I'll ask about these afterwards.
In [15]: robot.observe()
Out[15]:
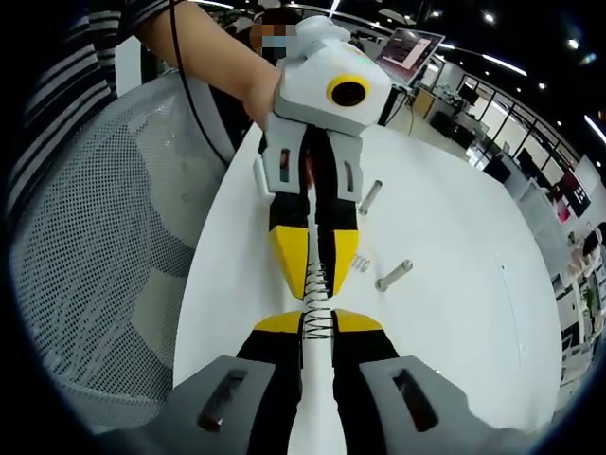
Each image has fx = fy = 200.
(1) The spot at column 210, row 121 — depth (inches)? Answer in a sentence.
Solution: I'd say 10.0 in.
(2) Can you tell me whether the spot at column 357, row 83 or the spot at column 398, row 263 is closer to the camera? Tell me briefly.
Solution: the spot at column 357, row 83
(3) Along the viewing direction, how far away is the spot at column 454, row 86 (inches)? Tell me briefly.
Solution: Looks like 133.2 in.
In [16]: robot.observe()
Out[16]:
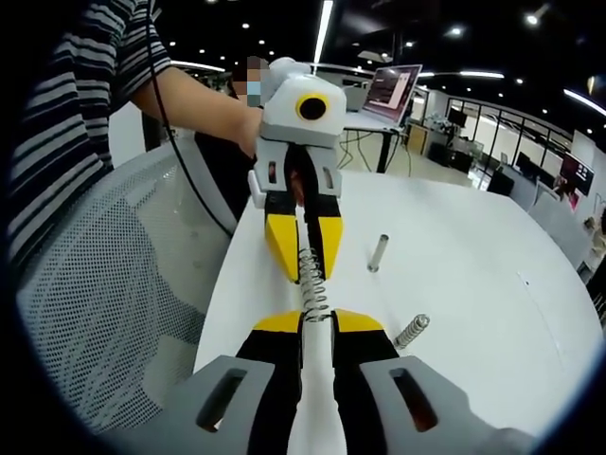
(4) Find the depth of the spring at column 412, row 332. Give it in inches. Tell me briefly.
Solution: Close to 6.2 in.
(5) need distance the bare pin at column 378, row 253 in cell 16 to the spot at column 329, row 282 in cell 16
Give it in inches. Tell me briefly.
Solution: Best guess: 3.0 in.
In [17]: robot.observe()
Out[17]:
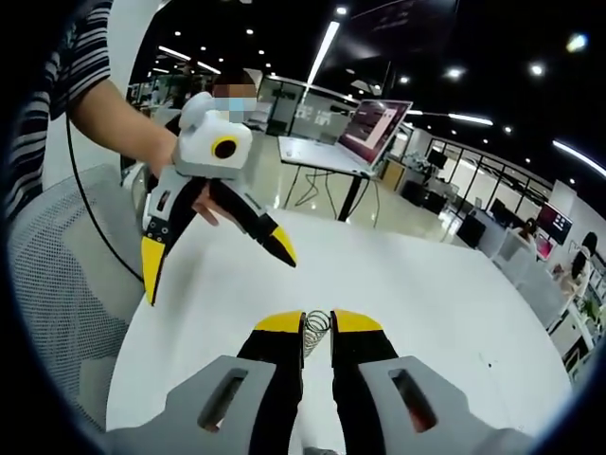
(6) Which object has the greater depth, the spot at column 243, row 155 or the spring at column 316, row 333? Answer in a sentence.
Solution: My answer is the spot at column 243, row 155.
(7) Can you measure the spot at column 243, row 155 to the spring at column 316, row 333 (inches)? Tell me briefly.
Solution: Just about 6.9 in.
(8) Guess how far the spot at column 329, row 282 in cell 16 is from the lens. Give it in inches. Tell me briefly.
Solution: Approximately 9.8 in.
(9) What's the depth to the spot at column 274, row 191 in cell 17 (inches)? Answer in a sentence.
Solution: It's 105.4 in away.
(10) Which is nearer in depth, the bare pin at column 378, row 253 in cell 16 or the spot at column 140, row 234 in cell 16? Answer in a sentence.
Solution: The spot at column 140, row 234 in cell 16 is in front.
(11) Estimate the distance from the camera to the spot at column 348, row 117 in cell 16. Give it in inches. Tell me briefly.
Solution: Estimated at 26.1 in.
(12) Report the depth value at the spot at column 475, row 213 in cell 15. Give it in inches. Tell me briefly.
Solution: 15.6 in.
